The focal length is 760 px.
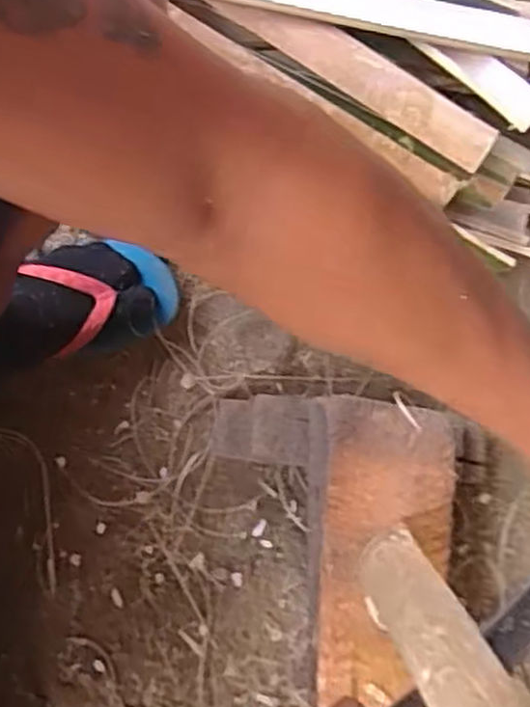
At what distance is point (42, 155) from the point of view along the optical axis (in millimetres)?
203

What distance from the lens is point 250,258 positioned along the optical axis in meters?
0.280

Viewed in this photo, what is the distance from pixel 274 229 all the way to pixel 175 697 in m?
0.571

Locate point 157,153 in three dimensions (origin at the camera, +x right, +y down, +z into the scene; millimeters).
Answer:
(-33, -62, 226)

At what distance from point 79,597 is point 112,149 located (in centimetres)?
57.6

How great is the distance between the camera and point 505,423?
1.222ft

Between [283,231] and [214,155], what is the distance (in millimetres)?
43

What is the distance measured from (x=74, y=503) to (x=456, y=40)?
554 millimetres

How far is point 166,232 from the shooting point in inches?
9.95

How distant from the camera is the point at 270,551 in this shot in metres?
0.750

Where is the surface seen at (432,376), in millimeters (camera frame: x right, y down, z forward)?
(70, 7, 343)

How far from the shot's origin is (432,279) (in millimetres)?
294

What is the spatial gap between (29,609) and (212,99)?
23.10 inches

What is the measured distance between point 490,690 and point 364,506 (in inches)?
7.53

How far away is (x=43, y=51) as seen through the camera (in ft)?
0.608

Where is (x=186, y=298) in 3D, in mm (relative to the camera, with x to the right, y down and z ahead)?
(-78, -56, 749)

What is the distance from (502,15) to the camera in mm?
710

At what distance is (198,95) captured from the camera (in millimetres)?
226
